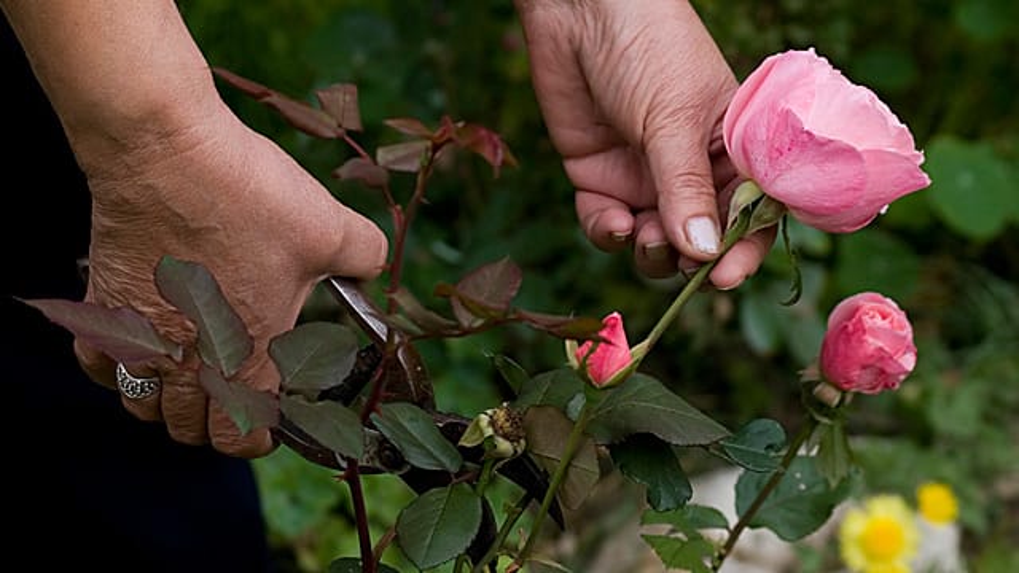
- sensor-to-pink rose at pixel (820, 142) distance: 34.0 in
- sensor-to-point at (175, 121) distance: 35.3 in
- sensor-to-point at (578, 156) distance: 45.5 in
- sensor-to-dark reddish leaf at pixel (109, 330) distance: 31.7 in
